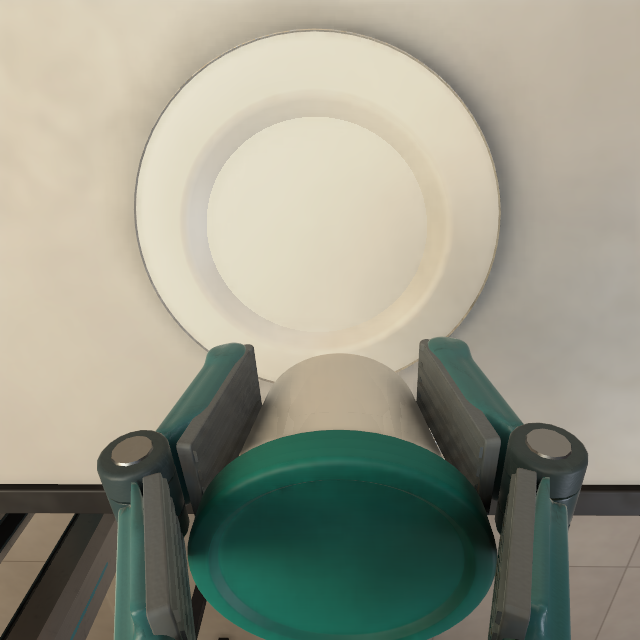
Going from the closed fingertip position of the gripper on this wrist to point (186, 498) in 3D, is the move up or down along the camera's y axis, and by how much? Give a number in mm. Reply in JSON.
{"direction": "down", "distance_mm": 23}

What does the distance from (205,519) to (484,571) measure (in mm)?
63

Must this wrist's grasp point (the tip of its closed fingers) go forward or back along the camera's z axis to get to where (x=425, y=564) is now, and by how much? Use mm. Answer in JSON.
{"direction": "back", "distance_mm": 30}

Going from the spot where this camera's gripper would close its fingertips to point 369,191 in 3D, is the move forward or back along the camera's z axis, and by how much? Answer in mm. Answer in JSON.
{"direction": "forward", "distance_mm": 92}

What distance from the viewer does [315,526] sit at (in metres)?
0.100

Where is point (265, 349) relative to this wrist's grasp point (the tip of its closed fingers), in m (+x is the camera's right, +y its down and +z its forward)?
(-0.036, -0.004, 0.127)

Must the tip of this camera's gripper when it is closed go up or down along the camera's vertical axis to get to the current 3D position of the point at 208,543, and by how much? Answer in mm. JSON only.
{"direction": "down", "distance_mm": 28}

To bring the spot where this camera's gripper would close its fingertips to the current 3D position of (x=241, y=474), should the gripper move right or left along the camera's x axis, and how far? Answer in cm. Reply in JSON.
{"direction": "left", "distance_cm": 2.1}

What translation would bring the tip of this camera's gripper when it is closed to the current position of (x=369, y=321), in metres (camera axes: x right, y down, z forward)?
(0.023, -0.020, 0.124)

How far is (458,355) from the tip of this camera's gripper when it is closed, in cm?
3.6

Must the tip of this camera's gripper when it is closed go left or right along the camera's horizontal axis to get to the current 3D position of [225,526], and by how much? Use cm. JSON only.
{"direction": "left", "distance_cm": 2.6}

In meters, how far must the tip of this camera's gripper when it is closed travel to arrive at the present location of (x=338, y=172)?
0.128

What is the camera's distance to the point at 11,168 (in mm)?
232

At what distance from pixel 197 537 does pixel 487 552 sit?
0.207ft

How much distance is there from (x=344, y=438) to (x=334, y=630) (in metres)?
0.062

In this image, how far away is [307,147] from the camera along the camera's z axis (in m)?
0.218

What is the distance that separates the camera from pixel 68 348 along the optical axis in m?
0.281

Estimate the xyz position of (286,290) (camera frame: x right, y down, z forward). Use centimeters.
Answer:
(-1.8, -1.6, 25.3)

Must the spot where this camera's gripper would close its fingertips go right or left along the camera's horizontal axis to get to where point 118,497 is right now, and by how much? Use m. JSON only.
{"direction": "left", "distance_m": 0.047}

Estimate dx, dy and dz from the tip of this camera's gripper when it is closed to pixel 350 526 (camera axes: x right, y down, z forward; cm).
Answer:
(0.1, 2.3, -3.5)
